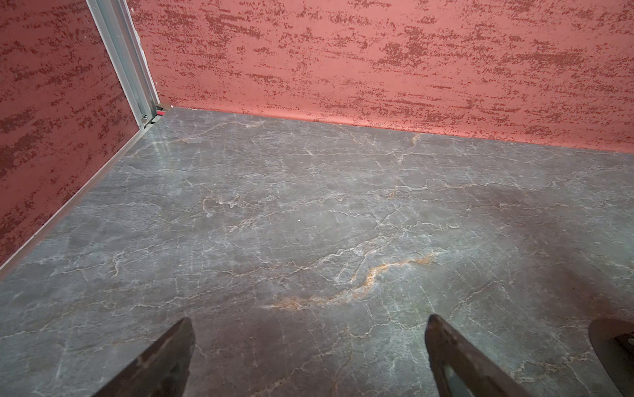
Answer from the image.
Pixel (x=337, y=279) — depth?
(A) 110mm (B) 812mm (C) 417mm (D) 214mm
D

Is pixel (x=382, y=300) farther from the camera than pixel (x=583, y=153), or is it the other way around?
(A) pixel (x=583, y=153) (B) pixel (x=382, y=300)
A

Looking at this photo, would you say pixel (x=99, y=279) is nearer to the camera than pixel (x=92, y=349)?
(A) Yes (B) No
B

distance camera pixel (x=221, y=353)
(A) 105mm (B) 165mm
B

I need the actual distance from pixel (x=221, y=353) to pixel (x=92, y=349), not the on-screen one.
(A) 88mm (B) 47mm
A

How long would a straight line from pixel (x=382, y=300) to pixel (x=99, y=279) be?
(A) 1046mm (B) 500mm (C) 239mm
C

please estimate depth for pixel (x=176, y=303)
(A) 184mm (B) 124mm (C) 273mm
A

